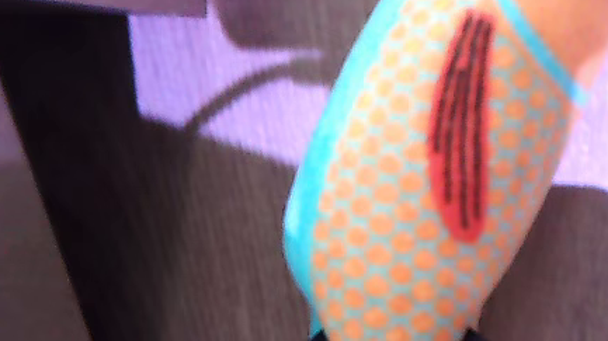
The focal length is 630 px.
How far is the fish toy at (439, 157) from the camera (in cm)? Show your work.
True size ≈ 4.4 cm
Opposite edges: (322, 116), (545, 195)
Apparent size = √((545 - 322)² + (195 - 116)²) = 237 px
Depth = focal length · true size / apparent size = 630 · 4.4 / 237 = 11.7 cm
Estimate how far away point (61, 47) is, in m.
0.187
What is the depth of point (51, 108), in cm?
19.3
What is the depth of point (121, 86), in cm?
18.3
